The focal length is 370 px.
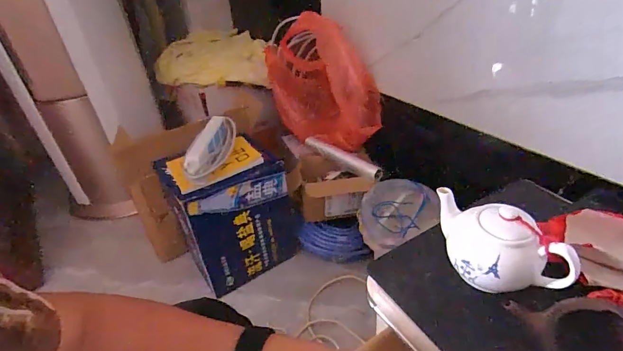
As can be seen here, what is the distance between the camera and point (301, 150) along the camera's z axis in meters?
1.12

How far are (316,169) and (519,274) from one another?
673mm

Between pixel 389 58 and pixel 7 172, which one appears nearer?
pixel 389 58

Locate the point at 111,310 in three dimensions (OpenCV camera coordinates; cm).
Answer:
(-16.6, 11.2, 30.4)

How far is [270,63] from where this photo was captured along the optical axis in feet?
3.80

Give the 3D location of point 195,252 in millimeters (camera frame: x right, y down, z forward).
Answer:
(-282, 186, 891)

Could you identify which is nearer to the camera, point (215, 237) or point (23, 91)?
point (215, 237)

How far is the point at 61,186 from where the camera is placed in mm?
1244

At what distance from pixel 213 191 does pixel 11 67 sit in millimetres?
780

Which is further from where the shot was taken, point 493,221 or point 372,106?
point 372,106

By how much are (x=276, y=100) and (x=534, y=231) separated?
914 millimetres

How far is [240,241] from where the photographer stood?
0.90 meters

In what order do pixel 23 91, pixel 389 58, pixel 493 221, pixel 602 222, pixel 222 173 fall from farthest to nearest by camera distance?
pixel 23 91
pixel 389 58
pixel 222 173
pixel 602 222
pixel 493 221

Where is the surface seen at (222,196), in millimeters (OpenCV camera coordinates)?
(-200, 47, 818)

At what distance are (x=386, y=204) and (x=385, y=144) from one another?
0.597 ft

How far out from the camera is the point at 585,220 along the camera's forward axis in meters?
0.48

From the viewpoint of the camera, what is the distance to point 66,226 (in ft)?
4.17

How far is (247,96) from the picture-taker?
1.22m

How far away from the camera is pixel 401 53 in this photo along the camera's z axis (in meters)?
0.91

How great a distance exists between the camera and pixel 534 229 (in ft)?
1.40

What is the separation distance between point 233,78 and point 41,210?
79.1 cm

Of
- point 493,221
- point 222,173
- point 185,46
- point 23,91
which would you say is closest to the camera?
point 493,221

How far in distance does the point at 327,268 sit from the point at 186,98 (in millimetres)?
775
